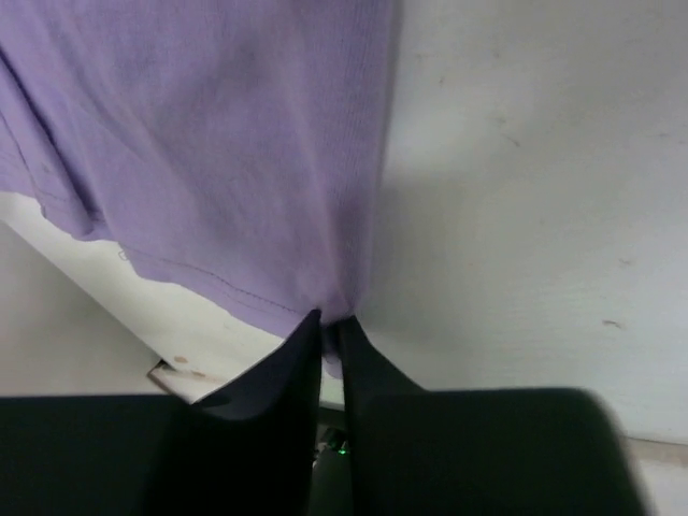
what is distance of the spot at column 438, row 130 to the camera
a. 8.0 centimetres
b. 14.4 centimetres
a

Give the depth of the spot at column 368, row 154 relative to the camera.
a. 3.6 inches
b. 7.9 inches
a

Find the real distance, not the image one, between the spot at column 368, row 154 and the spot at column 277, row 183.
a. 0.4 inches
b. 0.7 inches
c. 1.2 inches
c

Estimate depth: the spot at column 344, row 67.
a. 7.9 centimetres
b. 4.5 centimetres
a

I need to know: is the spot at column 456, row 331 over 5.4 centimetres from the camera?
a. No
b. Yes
b

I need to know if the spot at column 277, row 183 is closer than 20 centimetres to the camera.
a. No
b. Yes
b

